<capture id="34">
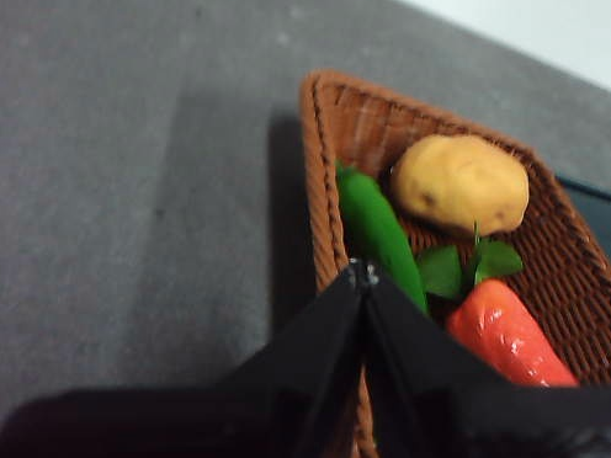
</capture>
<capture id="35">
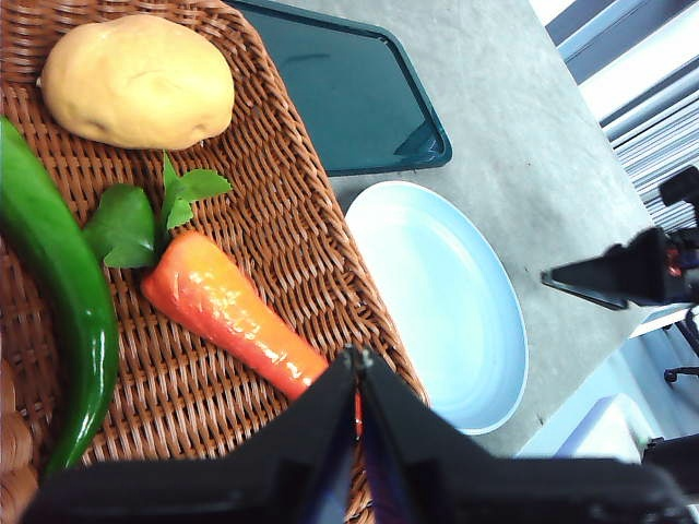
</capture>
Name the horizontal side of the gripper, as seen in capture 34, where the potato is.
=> right
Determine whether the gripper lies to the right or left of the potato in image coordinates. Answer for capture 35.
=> right
